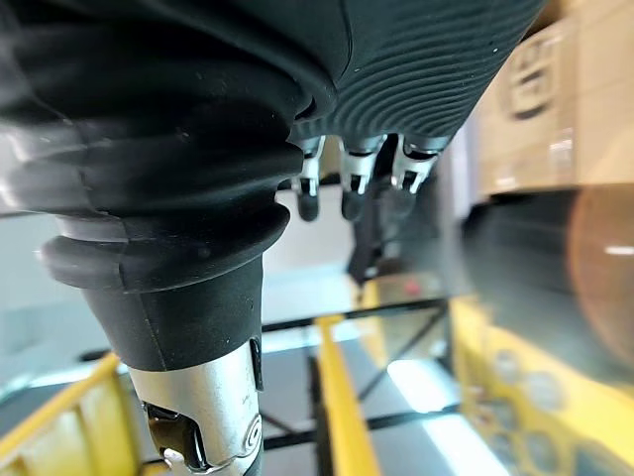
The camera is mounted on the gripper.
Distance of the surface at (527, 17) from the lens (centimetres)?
6.2 centimetres
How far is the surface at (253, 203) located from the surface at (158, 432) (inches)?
2.7 inches
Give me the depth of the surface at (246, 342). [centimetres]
8.8 centimetres
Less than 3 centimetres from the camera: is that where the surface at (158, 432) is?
no
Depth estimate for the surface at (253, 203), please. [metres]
0.066 metres
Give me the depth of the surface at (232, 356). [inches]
3.4 inches
